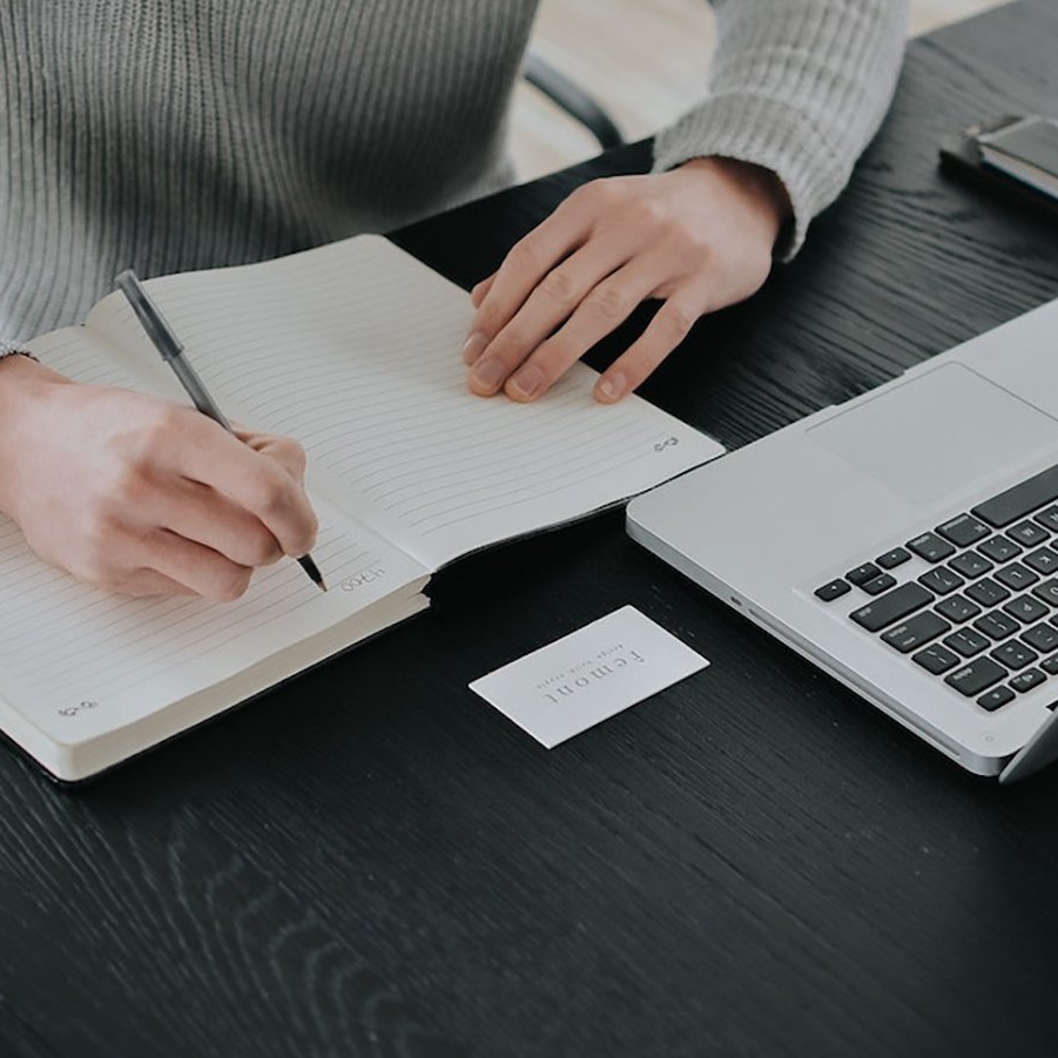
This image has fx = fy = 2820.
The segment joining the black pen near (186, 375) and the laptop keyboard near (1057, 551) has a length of 34.8 cm.
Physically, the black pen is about 14.7 cm in length.
